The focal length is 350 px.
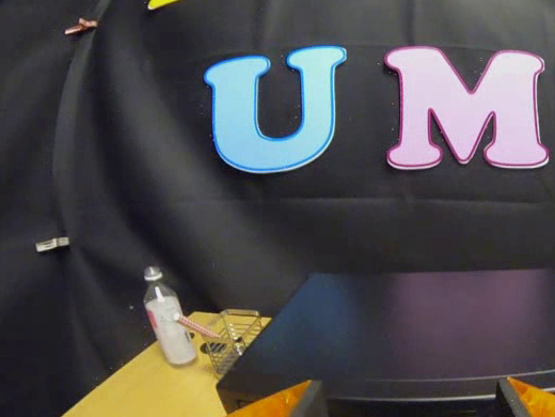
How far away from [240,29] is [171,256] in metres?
0.639

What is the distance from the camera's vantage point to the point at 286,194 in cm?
76.8

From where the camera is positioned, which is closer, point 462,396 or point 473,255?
point 462,396

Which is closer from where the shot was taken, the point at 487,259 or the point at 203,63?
the point at 487,259

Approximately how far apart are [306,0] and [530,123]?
63.1cm

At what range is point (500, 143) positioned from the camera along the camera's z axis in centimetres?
62.6

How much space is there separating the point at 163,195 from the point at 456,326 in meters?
0.742

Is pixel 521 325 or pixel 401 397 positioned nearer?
pixel 401 397

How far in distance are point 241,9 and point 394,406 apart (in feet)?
3.094

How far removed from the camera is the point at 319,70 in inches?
28.54

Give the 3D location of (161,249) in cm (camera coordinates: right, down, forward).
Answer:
(-30.0, 10.6, 85.0)

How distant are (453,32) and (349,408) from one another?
0.832 m

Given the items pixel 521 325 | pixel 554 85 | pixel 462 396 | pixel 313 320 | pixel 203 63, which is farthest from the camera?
pixel 203 63

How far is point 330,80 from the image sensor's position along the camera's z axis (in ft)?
2.366

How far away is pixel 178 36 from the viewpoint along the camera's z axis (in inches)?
31.79

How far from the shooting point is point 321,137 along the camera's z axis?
736 millimetres

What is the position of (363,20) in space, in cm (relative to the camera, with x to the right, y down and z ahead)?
(14.8, -50.0, 68.8)

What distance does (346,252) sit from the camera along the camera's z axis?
29.05 inches

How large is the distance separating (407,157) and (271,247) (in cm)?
37.0

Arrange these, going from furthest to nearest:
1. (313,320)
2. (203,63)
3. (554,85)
(203,63) > (554,85) > (313,320)

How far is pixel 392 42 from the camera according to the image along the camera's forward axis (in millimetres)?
679

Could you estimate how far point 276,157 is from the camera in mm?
765

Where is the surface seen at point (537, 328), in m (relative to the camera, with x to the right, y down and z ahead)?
(0.182, 0.101, 0.187)
